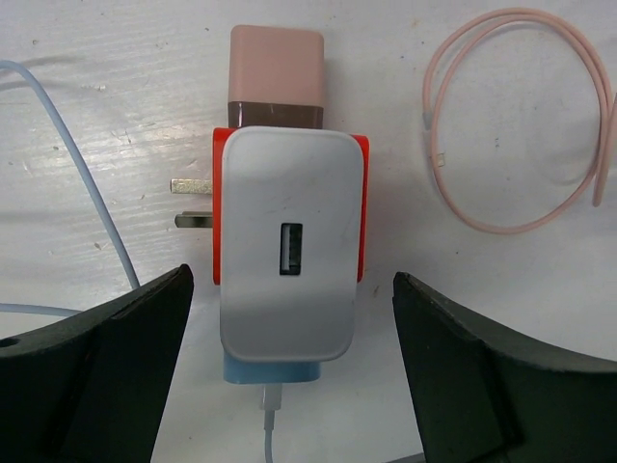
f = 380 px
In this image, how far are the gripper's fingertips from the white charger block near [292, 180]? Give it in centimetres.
around 7.1 centimetres
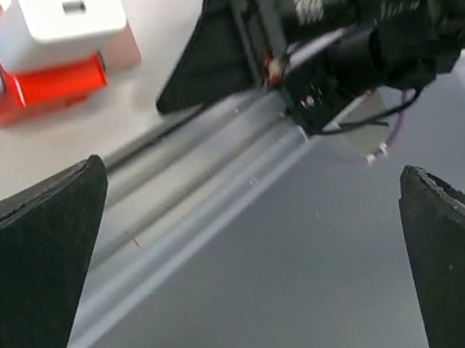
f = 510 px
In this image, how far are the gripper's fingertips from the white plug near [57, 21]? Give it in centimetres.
around 16.1 centimetres
